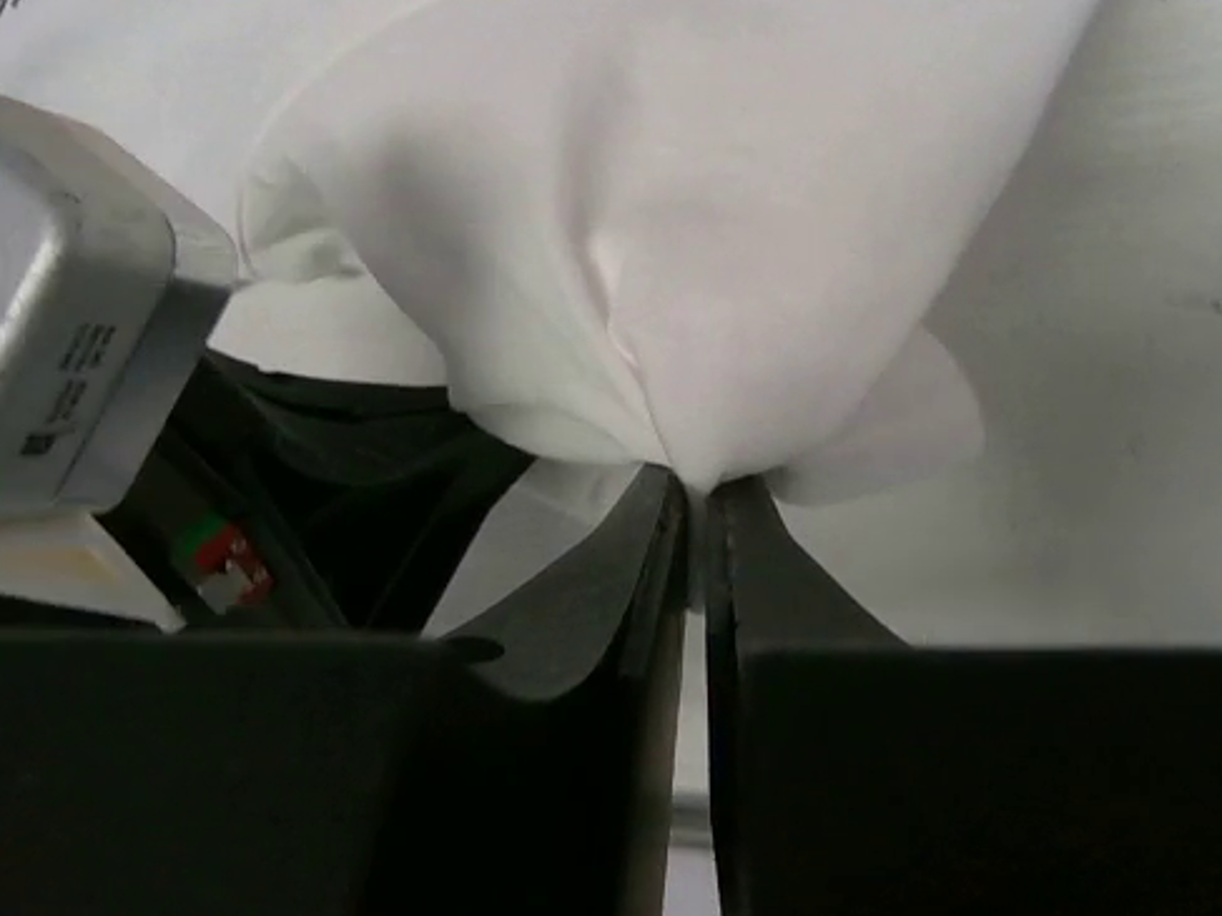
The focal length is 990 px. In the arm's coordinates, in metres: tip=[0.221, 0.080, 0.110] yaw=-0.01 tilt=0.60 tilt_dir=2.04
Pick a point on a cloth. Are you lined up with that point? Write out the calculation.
Cloth: pixel (600, 81)
Spot straight below the gripper: (848, 289)
Error right in the image ≈ -0.042 m
Error up in the image ≈ 0.052 m
Image right, in the arm's axes = (cos(yaw), sin(yaw)) = (cos(-0.01), sin(-0.01)) = (1.000, -0.010)
Image up, in the arm's axes = (-sin(yaw), cos(yaw)) = (0.010, 1.000)
Move = error right × image right + error up × image up = -0.042 × (1.000, -0.010) + 0.052 × (0.010, 1.000) = (-0.041, 0.052) m
Target = tip + move = (0.221, 0.080) + (-0.041, 0.052) = (0.180, 0.132) m
Distance to move = √((-0.041)² + 0.052²) = 0.066 m
Lined up (within 0.02 m)? 0.066 ≥ 0.02, so no
